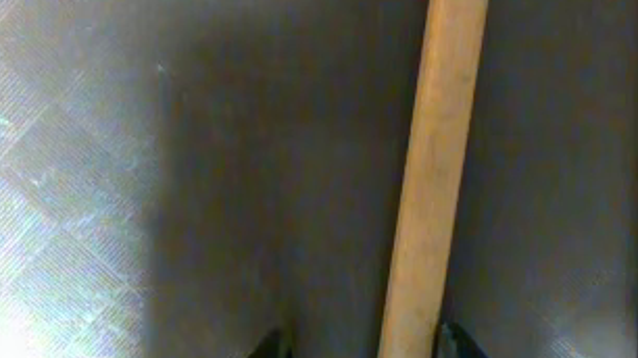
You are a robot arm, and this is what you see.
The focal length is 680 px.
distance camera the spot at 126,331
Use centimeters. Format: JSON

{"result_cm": 10.1}

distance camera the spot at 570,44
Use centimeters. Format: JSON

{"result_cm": 9.1}

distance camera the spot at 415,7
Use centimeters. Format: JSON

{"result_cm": 9.1}

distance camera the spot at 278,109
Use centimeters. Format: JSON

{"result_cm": 9.5}

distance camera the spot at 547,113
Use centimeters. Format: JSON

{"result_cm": 9.3}

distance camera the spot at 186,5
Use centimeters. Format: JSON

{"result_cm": 9.3}

